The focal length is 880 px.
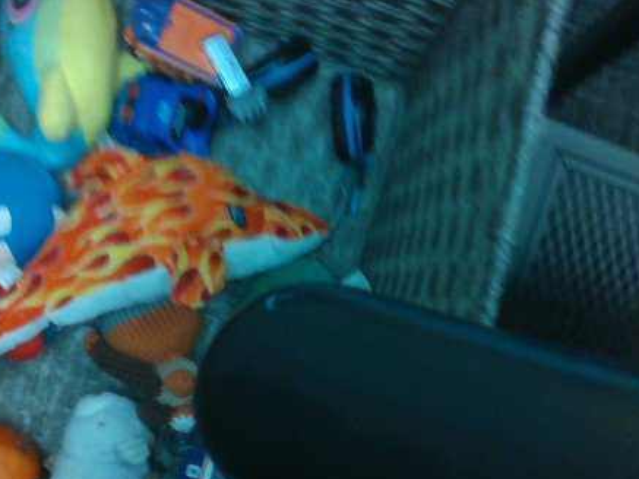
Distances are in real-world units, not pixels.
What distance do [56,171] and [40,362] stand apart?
6.16 inches

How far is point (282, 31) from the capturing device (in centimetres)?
75.3

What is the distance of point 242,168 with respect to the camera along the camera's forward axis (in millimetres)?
765

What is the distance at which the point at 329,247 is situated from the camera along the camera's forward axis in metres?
0.76

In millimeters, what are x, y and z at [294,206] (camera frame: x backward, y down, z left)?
(-714, -27, 20)

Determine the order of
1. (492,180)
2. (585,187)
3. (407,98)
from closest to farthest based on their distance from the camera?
(492,180) → (407,98) → (585,187)

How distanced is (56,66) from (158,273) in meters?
0.18

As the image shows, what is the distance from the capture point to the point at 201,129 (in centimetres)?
73.2

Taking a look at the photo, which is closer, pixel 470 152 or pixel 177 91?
pixel 470 152

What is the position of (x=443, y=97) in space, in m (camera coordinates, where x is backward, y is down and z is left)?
(-0.625, -0.099, -0.087)

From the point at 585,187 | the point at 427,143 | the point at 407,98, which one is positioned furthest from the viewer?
the point at 585,187

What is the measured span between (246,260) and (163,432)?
0.15m

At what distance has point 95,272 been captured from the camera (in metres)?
0.64

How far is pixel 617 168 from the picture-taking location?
123.5 centimetres

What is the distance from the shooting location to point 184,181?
2.257ft

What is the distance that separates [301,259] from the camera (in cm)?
72.0

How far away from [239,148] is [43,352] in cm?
23.6

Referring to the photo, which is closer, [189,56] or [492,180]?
[492,180]

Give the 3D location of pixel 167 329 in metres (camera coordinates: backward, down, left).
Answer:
(-0.688, 0.070, 0.119)

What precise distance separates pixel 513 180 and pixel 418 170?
208 mm

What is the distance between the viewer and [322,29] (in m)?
0.73

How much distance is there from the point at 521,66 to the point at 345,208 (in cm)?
30.6

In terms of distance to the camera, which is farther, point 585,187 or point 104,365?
point 585,187
